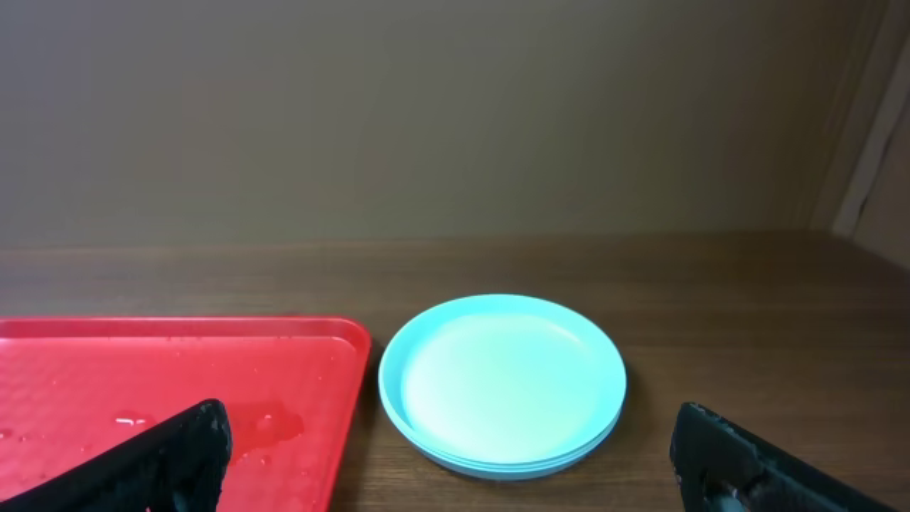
measured fingertip distance to the plates at (501, 383) ... 278 mm
